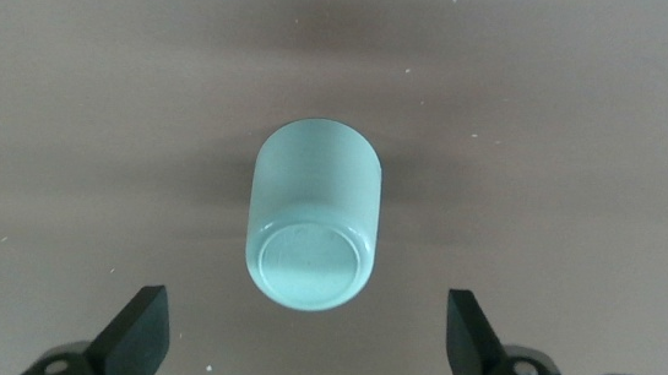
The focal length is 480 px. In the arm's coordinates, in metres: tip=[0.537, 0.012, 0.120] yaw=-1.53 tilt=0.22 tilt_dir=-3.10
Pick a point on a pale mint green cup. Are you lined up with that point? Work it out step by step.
Pale mint green cup: pixel (318, 174)
Where the gripper would land: (316, 243)
Gap right in the picture ≈ 0.000 m
Gap up in the picture ≈ 0.017 m
Picture right, in the arm's axes = (cos(yaw), sin(yaw)) = (cos(-1.53), sin(-1.53)) = (0.041, -0.999)
Picture up, in the arm's axes = (-sin(yaw), cos(yaw)) = (0.999, 0.041)
Move = gap right * picture right + gap up * picture up = 0.000 * (0.041, -0.999) + 0.017 * (0.999, 0.041) = (0.017, 0.001) m
Goal = tip + move = (0.537, 0.012) + (0.017, 0.001) = (0.554, 0.013) m
Distance to move = sqrt(0.017^2 + 0.001^2) = 0.017 m
Lined up (within 0.02 m)? 0.017 < 0.02, so yes
